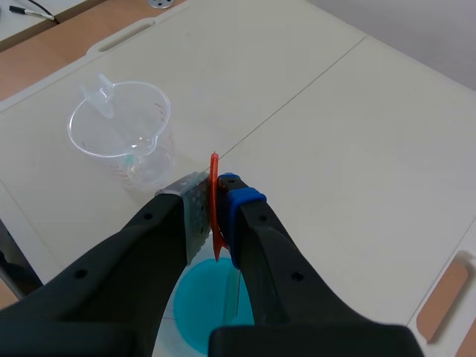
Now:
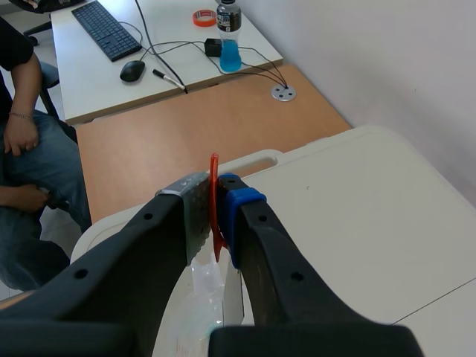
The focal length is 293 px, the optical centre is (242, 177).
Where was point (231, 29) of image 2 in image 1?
out of view
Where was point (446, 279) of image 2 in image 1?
[319, 67]
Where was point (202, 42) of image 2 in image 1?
out of view
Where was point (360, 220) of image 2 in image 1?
[241, 47]
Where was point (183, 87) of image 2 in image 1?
[52, 17]
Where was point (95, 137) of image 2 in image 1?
out of view
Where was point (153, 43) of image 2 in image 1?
out of view
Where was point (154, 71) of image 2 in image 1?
[11, 7]
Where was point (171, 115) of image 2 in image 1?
[48, 48]
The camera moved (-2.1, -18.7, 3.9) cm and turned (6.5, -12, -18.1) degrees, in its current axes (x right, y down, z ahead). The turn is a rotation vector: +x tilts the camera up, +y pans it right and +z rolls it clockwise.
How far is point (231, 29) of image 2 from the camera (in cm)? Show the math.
Same point in image 1: out of view, so can't triangulate
Estimated depth ≈ 82.6 cm
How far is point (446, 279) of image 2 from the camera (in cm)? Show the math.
Same point in image 1: (319, 67)
Lens distortion: small
Without the rotation = (319, 67) rotated by (-6.5, 12, 18.1) degrees = (413, 135)
Parallax in y = 135 - 279 = -144 px
Pixels from centre = 135 - 177 = -42 px
Depth = (focal length * move down - pixels from centre * move ahead) / parallax = (293 * (-18.7) - (-42) * 3.9) / (-144) = (-5479.1 - (-163.8)) / (-144) = -5315.3 / (-144) = 36.9 cm
